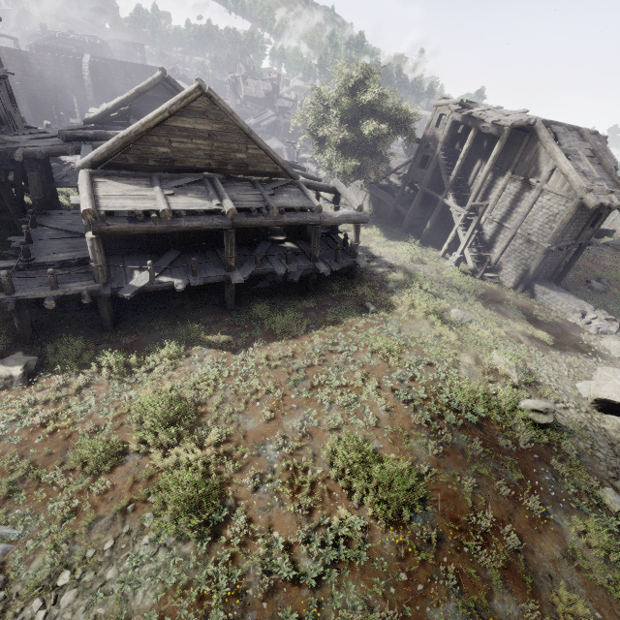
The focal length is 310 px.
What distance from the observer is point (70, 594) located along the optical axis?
555 cm

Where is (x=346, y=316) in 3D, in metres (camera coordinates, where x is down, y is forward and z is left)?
(0.28, 13.82, -1.62)

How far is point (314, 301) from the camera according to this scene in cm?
1512

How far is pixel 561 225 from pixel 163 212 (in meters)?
21.7

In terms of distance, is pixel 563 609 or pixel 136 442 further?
pixel 136 442

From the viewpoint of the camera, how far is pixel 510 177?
21.1m

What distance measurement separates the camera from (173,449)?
7887 mm

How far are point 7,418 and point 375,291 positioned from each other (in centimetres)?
1434

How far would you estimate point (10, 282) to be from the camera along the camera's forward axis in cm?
955

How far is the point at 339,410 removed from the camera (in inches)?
373

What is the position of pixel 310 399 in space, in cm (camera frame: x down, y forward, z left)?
(284, 983, -2)

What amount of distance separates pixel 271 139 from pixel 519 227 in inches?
1461

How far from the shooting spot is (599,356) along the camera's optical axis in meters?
15.4

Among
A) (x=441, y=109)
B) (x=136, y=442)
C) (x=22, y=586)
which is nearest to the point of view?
(x=22, y=586)

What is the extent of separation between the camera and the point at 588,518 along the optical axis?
25.3ft

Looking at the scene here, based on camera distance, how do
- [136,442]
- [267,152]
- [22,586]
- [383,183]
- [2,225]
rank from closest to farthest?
[22,586] → [136,442] → [267,152] → [2,225] → [383,183]

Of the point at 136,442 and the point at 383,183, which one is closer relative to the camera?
the point at 136,442

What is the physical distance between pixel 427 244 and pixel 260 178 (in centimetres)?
1654

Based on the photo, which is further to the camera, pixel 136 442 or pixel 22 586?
pixel 136 442

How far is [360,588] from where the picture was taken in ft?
19.1

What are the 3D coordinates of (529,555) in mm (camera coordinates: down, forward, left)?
(5118, 6461, -4573)

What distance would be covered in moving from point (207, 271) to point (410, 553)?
11.1 meters

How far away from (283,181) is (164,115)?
17.1 ft
